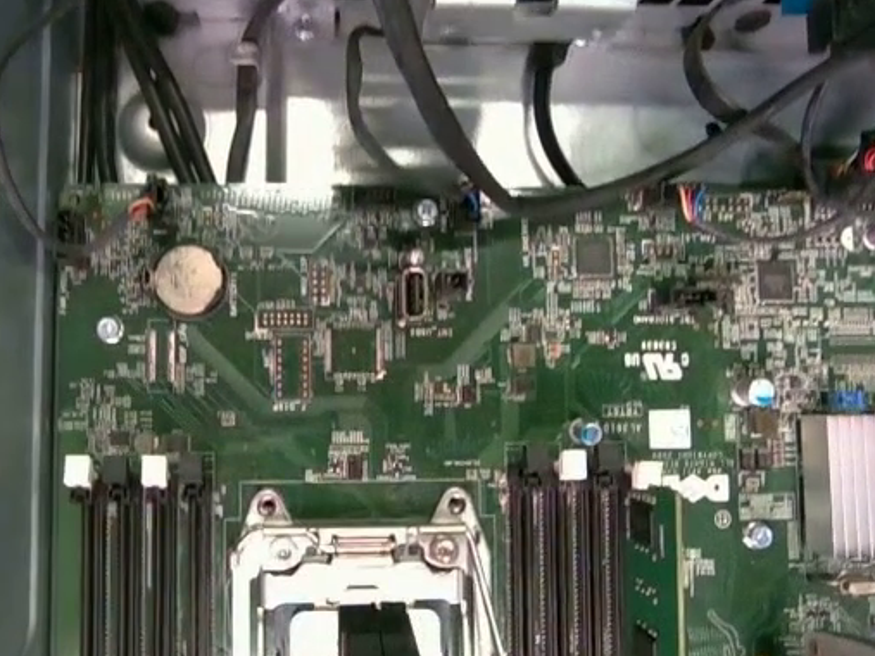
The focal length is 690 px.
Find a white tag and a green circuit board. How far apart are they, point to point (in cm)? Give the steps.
White tag: pixel (672, 430), depth ≈ 20.8 cm
Green circuit board: pixel (220, 387), depth ≈ 20.3 cm
Gap in the image plane ≈ 13.8 cm
Depth gap = 20.8 - 20.3 = 0.5 cm
Distance = sqrt(gap in the image plane^2 + depth gap^2) = sqrt(13.8^2 + 0.5^2) = 13.8 cm
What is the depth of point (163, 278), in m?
0.199
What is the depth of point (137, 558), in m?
0.196
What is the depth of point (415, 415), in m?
0.205
